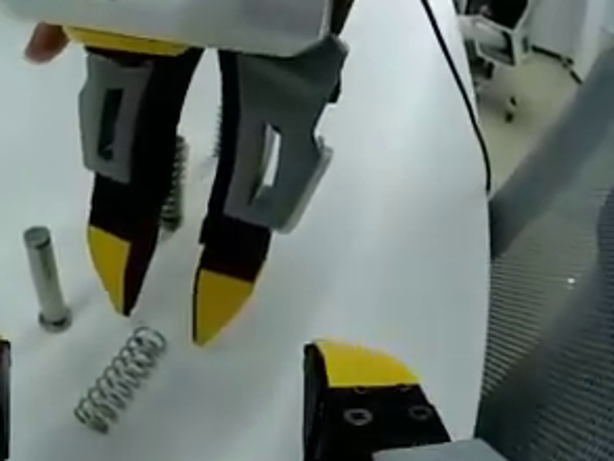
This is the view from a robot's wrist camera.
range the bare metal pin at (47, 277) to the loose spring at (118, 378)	5 cm
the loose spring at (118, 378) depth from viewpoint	17 cm
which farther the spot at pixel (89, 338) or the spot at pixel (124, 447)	the spot at pixel (89, 338)
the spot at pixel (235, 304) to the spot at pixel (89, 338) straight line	8 cm
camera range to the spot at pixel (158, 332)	20 cm
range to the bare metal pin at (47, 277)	16 cm
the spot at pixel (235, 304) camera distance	16 cm
